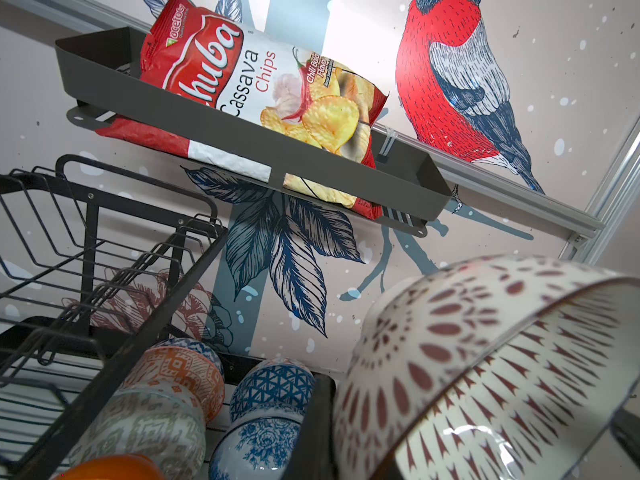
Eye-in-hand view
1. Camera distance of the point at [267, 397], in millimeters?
Roughly 334 mm
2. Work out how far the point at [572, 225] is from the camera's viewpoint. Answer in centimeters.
Roughly 46.1 cm
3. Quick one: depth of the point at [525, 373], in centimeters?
Roughly 11.5 cm
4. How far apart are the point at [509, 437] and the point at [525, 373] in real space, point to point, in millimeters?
Roughly 27 mm
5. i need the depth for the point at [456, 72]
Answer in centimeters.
Roughly 41.4 cm
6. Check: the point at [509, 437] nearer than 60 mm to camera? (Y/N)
N
